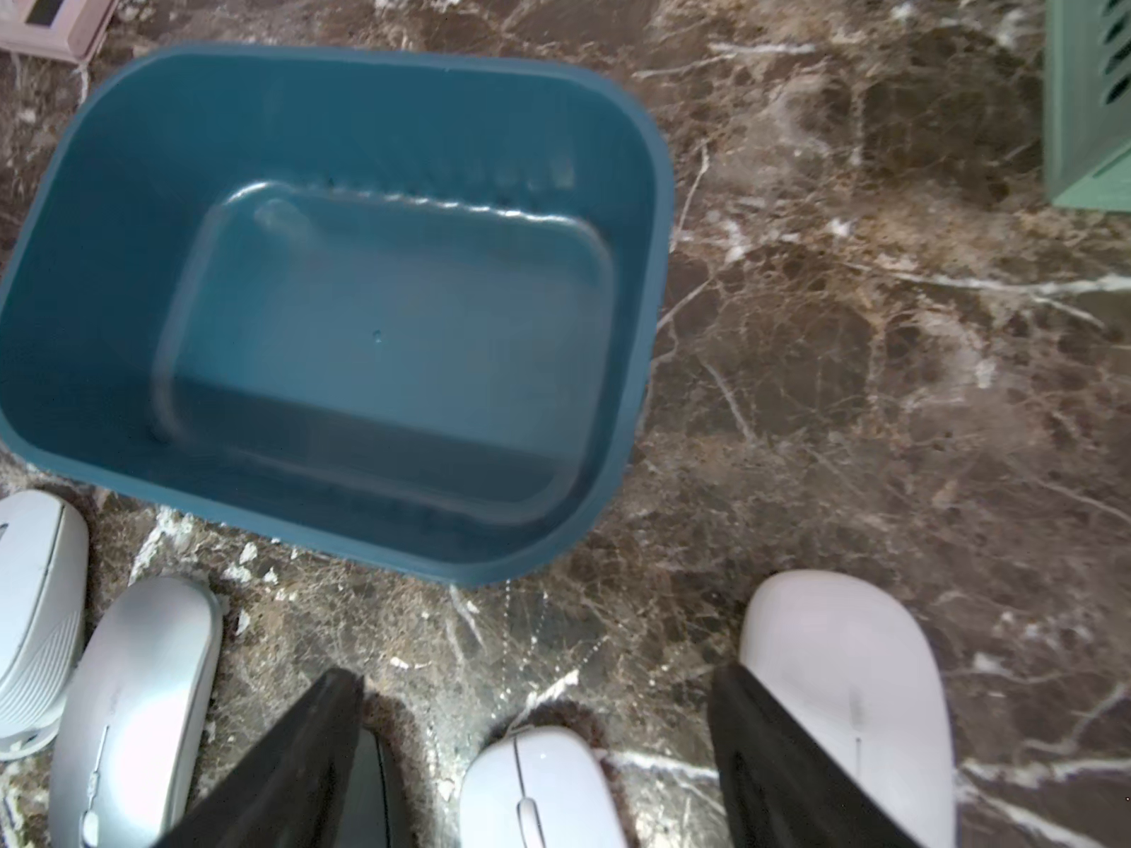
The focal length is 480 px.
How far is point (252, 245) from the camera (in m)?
0.248
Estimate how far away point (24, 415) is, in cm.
18.2
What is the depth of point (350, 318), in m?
0.232
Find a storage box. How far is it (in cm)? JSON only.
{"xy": [74, 257], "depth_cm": 19.8}
